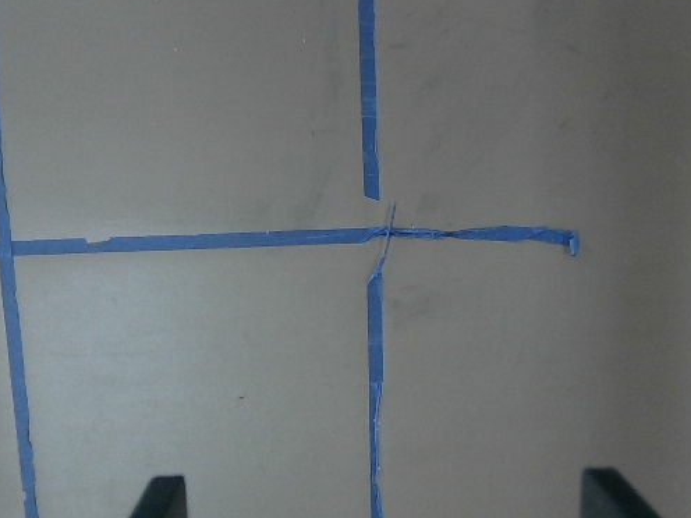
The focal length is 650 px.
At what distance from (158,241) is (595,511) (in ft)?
1.127

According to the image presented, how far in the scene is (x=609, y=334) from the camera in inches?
17.40

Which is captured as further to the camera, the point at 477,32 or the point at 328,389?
the point at 328,389

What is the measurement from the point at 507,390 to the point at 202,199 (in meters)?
0.243

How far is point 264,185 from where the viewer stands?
0.421 meters

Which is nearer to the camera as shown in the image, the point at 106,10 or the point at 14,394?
the point at 106,10

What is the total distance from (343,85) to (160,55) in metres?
0.117

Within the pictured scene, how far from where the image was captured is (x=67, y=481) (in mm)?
451

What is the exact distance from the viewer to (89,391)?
0.441 m

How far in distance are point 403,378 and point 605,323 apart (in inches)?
5.55

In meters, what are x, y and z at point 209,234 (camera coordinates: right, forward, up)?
(-0.090, 0.426, 0.016)

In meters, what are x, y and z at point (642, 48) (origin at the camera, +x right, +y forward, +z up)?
(0.188, 0.412, 0.134)

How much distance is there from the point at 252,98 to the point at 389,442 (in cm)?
25.0

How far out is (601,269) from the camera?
435 mm

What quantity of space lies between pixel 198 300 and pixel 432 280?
0.157m

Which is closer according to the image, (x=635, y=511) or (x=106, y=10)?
(x=635, y=511)

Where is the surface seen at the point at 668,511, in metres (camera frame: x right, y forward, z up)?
(0.228, 0.463, -0.179)

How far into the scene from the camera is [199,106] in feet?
1.353

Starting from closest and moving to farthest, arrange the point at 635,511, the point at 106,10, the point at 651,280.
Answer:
the point at 635,511 → the point at 106,10 → the point at 651,280

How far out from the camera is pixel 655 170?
0.425m

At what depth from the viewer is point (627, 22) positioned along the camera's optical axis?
1.344 ft

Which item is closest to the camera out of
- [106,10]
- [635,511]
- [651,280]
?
[635,511]

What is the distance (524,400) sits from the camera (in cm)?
44.8
